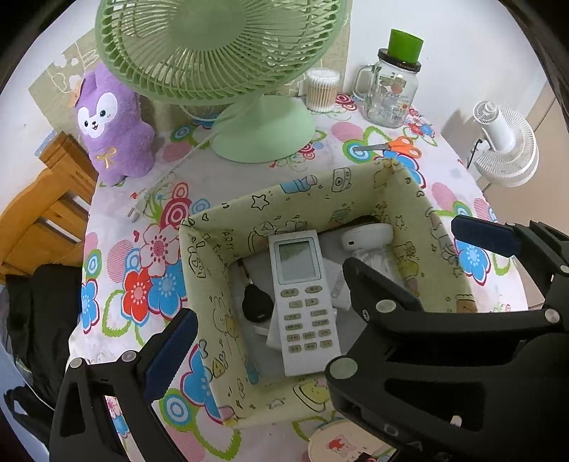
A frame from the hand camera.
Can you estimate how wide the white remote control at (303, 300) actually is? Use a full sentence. In reality, the white remote control at (303, 300) is 4.3 cm wide.
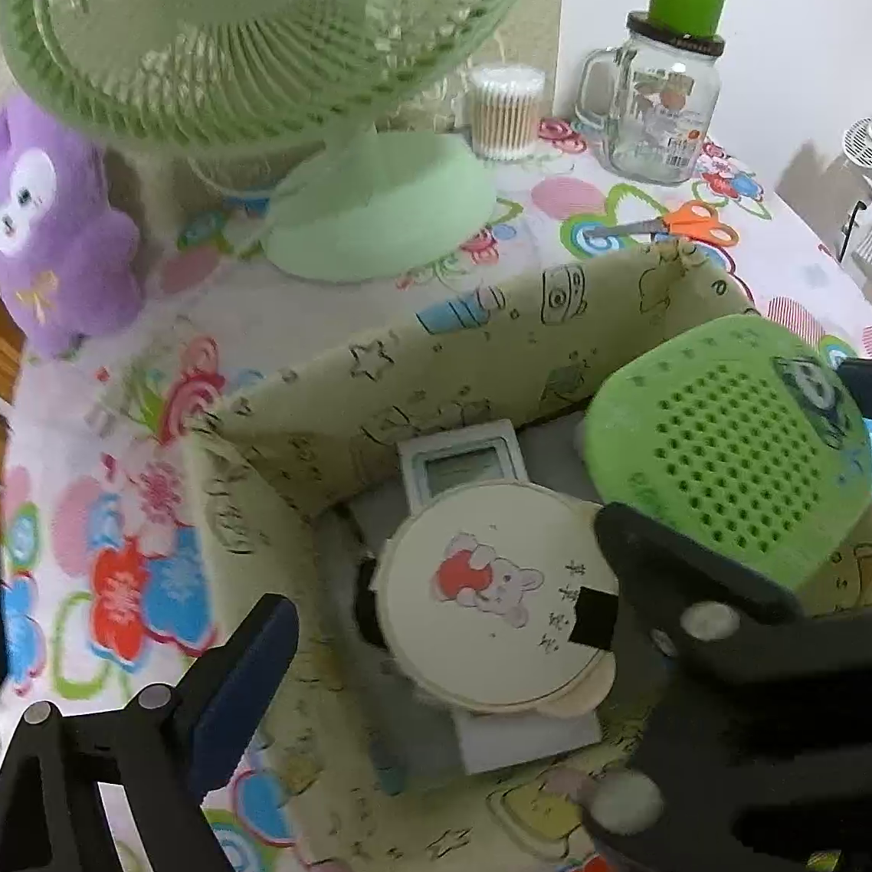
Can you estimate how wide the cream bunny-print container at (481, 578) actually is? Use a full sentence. In reality, the cream bunny-print container at (481, 578) is 6.0 cm wide.
